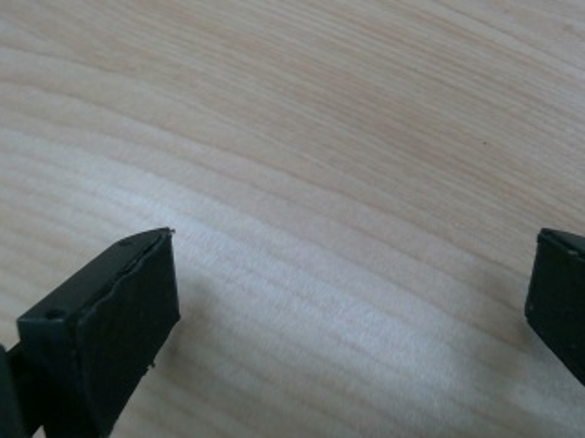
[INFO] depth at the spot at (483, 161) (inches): 5
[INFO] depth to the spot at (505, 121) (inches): 5
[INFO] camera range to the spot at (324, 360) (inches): 4
